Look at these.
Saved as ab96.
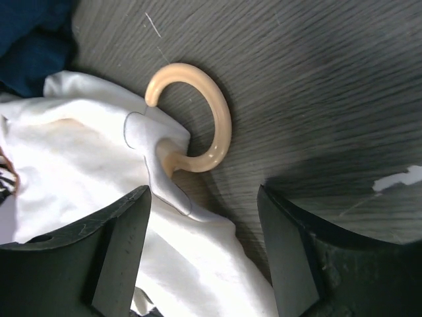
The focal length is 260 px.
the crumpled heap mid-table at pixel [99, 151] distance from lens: 0.195 meters
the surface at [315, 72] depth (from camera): 0.104 meters
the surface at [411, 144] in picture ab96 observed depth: 0.092 meters
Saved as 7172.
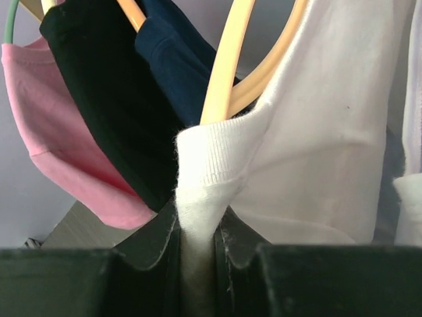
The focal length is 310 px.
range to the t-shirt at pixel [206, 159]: 0.096 meters
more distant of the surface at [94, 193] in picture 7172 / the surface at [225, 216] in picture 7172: The surface at [94, 193] in picture 7172
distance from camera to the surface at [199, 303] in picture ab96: 0.201 meters
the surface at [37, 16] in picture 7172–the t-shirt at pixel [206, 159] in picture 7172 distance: 0.454 meters
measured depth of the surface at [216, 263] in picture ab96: 0.170 meters
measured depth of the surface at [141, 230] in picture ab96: 0.131 meters
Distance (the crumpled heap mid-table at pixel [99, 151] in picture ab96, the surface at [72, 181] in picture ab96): 0.055 meters
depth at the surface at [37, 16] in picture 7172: 0.423 meters
